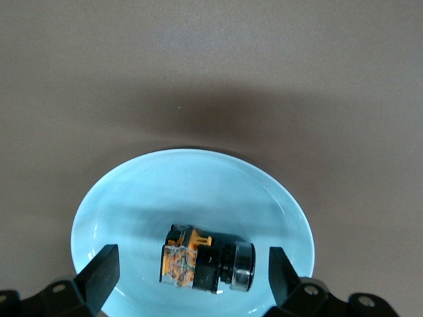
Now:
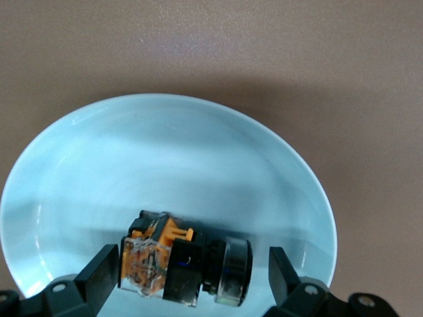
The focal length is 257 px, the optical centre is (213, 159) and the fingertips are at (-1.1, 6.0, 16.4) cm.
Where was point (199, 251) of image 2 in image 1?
[217, 253]
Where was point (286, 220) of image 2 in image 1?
[277, 224]
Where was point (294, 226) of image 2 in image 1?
[283, 227]
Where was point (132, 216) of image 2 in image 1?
[165, 228]
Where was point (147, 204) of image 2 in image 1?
[176, 219]
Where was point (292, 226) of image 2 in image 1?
[281, 227]
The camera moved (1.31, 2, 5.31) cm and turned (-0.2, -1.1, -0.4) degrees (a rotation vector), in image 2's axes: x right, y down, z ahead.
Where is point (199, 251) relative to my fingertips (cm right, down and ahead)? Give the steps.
Match in image 1: (217, 253)
Lens distortion: small
With the camera's turn undone = (217, 253) rotated by (0.2, 1.1, 0.4) degrees = (221, 252)
Disparity in x = 221 − 199 = 22 px
Pixels from centre = 221 − 213 = 8 px
Depth = (focal length × move right − pixels from centre × move ahead) ÷ disparity = (257 × 1.31 − 8 × 5.31) ÷ 22 = (336.67 − 42.48) ÷ 22 = 294.19 ÷ 22 = 13.4 cm
Right of the camera = (x − centre x) × depth ÷ focal length = (199 − 213) × 13.4 ÷ 257 = -0.7 cm
Down from the camera = (y − centre y) × depth ÷ focal length = (251 − 159) × 13.4 ÷ 257 = 4.8 cm
Offset = (right, down, depth) − fingertips = (-0.7, 4.8, 13.4) − (-1.1, 6.0, 16.4) = (0.4, -1.2, -3.0) cm
Would the fingertips close on that exact spot? maybe
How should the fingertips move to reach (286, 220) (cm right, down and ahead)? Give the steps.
Match in image 1: (277, 224)
Lens distortion: small
With the camera's turn undone = (277, 224) rotated by (0.2, 1.1, 0.4) degrees = (282, 224)
Disparity in x = 282 − 286 = -4 px, too small to triangulate
Estimated depth ≈ 14.5 cm
Right of the camera = (x − centre x) × depth ÷ focal length = (286 − 213) × 14.5 ÷ 257 = 4.1 cm
Down from the camera = (y − centre y) × depth ÷ focal length = (220 − 159) × 14.5 ÷ 257 = 3.4 cm
Offset = (right, down, depth) − fingertips = (4.1, 3.4, 14.5) − (-1.1, 6.0, 16.4) = (5.2, -2.6, -1.9) cm
Would the fingertips close on that exact spot? no
